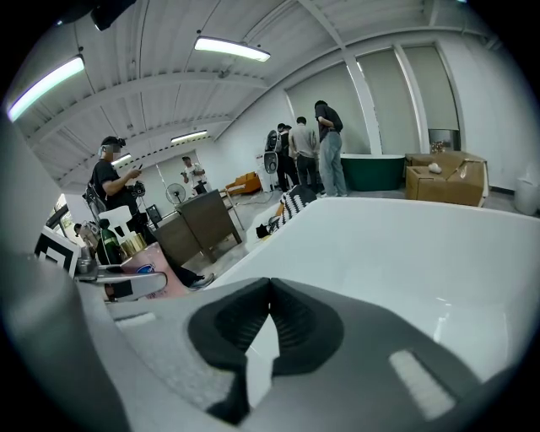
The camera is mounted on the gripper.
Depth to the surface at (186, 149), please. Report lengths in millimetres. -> 4460 millimetres from the camera.
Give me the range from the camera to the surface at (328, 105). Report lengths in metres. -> Approximately 2.095 metres.
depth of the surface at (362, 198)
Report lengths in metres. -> 0.531 metres or so.
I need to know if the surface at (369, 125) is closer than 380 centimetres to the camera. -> yes
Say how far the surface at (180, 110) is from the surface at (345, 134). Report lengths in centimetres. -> Roughly 399.4 centimetres in a straight line.
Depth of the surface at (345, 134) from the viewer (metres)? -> About 2.215 metres from the camera.
